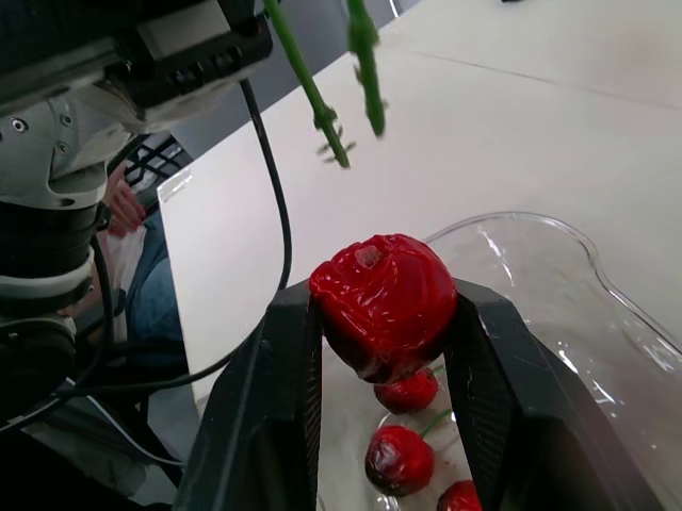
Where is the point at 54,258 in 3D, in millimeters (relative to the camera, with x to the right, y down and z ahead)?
(-147, 0, 213)

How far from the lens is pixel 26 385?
0.749 ft

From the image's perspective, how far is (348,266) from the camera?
83mm

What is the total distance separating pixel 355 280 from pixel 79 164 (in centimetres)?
17.0

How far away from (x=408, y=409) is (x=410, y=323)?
0.162 meters

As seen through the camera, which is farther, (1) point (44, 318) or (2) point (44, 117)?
(1) point (44, 318)

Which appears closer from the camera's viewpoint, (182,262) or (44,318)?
(44,318)

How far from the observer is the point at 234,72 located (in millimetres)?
107

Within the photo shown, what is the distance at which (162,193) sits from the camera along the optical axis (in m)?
0.635

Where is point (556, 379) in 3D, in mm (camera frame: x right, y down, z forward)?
(31, 18, 61)

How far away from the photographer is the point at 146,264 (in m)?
0.862

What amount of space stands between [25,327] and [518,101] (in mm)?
394

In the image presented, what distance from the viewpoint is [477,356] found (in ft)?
0.227

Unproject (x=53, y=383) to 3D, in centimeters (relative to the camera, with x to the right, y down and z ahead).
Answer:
(-16.7, 7.3, 24.1)

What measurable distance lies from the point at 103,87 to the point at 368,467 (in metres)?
0.189

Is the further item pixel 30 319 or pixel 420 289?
pixel 30 319

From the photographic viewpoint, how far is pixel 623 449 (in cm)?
5.5

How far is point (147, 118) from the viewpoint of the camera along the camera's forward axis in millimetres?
105

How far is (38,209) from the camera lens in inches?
7.64

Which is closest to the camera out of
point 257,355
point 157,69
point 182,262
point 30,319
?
point 257,355

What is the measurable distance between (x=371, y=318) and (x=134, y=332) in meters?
0.887

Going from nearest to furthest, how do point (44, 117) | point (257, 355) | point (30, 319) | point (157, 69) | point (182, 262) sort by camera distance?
point (257, 355) → point (157, 69) → point (44, 117) → point (30, 319) → point (182, 262)
